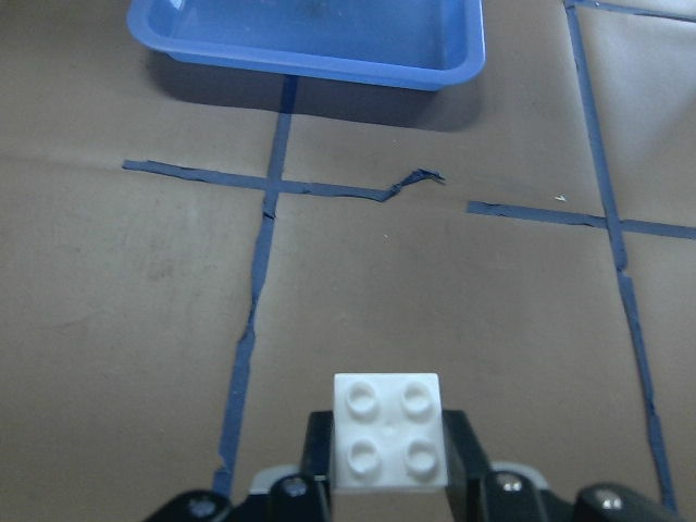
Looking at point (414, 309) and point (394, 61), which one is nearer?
point (414, 309)

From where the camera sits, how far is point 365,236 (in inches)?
13.14

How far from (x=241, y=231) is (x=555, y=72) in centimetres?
29.7

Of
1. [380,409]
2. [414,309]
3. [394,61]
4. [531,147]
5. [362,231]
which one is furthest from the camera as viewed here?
[394,61]

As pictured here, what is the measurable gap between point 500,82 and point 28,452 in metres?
0.409

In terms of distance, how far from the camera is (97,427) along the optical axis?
266 mm

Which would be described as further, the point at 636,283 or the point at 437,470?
the point at 636,283

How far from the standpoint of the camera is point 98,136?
35.2 centimetres

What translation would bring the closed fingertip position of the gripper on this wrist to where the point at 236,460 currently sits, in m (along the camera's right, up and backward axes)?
(-0.073, -0.047, -0.106)

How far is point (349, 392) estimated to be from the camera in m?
0.148

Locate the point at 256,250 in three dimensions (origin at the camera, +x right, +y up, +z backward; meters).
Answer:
(-0.063, 0.004, -0.322)

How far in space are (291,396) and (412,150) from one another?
0.642 ft

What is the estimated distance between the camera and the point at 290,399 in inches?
11.11

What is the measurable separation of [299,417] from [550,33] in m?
0.394

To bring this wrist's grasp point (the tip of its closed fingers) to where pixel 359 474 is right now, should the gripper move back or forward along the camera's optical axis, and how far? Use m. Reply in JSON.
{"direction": "back", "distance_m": 0.024}

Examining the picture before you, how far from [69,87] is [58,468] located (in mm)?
266

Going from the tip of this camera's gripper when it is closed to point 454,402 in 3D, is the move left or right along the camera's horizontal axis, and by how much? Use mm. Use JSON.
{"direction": "right", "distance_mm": 46}

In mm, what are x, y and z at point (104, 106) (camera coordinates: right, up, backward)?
(-181, 110, -364)

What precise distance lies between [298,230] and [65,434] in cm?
17.4

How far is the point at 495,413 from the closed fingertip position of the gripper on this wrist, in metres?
0.149

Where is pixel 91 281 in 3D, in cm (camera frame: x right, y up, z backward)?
(-15.9, -1.4, -30.3)

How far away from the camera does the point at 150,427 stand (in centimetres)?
26.9

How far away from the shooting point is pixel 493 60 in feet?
1.393

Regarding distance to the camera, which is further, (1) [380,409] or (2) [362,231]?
(2) [362,231]

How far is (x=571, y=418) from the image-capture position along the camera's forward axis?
0.291 m

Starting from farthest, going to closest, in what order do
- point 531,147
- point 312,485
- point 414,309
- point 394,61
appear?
point 394,61 → point 531,147 → point 414,309 → point 312,485

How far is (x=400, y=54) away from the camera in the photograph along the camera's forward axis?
0.416m
